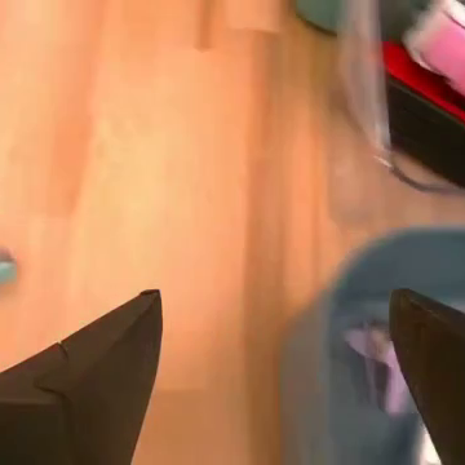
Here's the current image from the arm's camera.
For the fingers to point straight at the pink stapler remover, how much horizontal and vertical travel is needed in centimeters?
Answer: 12.2 cm right and 7.5 cm up
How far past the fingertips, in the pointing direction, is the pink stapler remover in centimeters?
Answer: Approximately 18.3 cm
